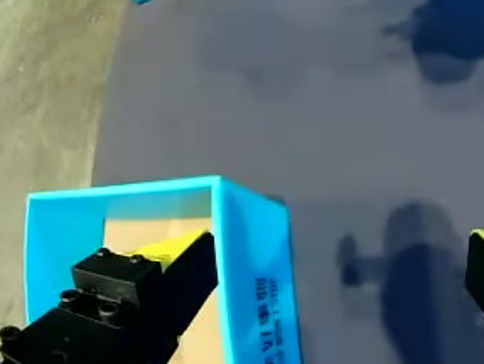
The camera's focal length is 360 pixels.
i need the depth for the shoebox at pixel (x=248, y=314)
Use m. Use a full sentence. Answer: The shoebox at pixel (x=248, y=314) is at a depth of 0.280 m.
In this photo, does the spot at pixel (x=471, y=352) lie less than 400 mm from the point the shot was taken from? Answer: yes
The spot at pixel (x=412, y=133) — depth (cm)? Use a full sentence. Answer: From the viewpoint of this photo, the spot at pixel (x=412, y=133) is 34.9 cm away.
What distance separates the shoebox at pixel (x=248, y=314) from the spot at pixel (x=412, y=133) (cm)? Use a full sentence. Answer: The segment joining the shoebox at pixel (x=248, y=314) and the spot at pixel (x=412, y=133) has a length of 25.0 cm.
